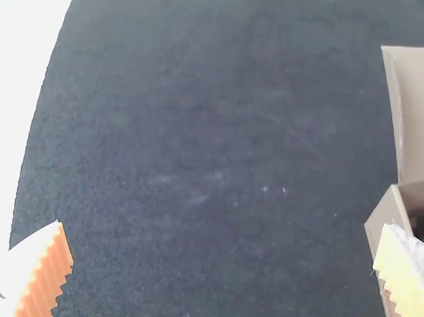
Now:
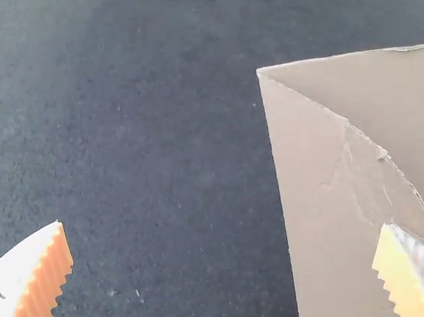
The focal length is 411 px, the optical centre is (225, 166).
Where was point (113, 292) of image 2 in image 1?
[266, 187]
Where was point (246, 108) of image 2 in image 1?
[356, 94]
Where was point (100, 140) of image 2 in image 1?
[260, 96]
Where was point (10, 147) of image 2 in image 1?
[187, 91]
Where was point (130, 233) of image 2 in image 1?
[281, 153]
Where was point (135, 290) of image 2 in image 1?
[282, 188]
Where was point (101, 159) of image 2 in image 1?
[261, 107]
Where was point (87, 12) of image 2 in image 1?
[242, 15]
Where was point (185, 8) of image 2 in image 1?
[313, 26]
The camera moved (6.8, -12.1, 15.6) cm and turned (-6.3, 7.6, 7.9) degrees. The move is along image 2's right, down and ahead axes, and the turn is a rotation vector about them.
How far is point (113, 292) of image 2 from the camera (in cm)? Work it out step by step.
In image 1: (266, 187)
Lens distortion: too large to triangulate
Depth by eye ≈ 28.0 cm
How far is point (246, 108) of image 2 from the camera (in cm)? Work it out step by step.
In image 1: (356, 94)
Lens distortion: too large to triangulate
Depth by eye ≈ 35.7 cm
